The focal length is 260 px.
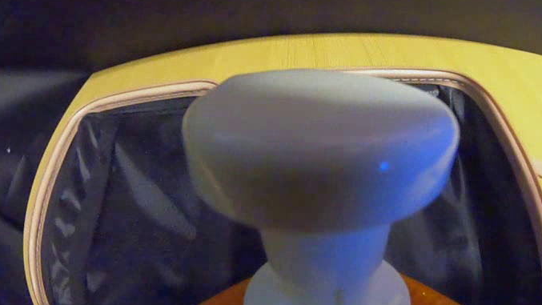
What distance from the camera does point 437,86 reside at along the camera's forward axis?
0.203 m

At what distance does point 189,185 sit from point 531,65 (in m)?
0.650

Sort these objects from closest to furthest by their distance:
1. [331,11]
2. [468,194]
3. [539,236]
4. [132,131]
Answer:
[539,236] < [468,194] < [132,131] < [331,11]

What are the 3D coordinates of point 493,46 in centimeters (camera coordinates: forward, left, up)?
(32.5, -42.5, 25.2)

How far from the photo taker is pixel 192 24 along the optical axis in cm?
32.6

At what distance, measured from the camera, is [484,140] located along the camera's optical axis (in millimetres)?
166

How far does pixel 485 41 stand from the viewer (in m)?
0.307

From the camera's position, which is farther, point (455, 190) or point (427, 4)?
point (427, 4)

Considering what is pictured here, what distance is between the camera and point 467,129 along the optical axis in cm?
18.3

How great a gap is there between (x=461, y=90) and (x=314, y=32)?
250 millimetres

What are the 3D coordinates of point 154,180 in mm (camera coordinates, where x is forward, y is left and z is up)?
(220, 110, -28)

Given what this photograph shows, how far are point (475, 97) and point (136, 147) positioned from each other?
339mm

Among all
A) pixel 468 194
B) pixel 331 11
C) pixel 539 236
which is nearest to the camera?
pixel 539 236

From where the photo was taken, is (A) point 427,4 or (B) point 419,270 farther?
(A) point 427,4

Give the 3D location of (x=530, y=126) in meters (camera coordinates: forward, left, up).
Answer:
(0.227, -0.369, 0.048)

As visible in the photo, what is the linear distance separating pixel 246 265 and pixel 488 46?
57.7 centimetres

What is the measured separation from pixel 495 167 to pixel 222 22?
1.288 feet

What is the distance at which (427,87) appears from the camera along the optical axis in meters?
0.207

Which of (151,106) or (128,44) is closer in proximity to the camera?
(151,106)

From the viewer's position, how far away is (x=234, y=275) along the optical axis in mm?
159

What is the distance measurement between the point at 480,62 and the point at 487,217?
348 millimetres

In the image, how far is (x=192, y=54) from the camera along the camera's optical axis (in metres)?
0.393

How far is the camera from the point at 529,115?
236 mm
